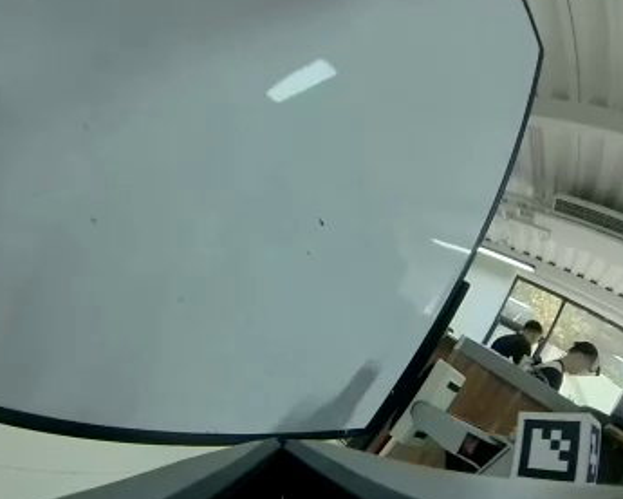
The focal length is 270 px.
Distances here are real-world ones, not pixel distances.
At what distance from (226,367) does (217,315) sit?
2.43 inches

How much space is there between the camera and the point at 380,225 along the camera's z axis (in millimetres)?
307

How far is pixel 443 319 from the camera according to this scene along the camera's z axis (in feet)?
1.50

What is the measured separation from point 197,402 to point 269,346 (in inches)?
3.76

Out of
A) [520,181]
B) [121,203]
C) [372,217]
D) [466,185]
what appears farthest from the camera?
[520,181]

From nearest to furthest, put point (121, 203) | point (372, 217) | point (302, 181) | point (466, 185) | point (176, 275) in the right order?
point (121, 203) → point (176, 275) → point (302, 181) → point (372, 217) → point (466, 185)

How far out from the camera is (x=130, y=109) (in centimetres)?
15.1

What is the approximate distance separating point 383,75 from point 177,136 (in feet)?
0.67

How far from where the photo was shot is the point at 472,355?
1.20m

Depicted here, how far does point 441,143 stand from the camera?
332 mm

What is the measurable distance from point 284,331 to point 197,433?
0.499 feet

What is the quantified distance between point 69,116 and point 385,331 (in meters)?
0.41

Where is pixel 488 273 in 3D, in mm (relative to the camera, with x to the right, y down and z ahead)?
(3143, 345, 4480)

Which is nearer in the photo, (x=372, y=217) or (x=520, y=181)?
(x=372, y=217)

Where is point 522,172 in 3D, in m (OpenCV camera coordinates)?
(2.247, -0.881, 2.594)

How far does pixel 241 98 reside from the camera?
0.19 m

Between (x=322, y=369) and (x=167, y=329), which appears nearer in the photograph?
(x=167, y=329)

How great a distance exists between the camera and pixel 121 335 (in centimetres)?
18.0

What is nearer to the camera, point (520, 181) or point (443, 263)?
point (443, 263)

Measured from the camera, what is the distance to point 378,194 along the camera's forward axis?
292 millimetres

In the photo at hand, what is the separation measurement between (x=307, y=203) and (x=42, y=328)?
0.24 meters

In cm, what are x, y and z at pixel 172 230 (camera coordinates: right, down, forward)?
(-10.1, -1.6, 18.7)

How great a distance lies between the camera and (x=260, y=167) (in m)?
0.21
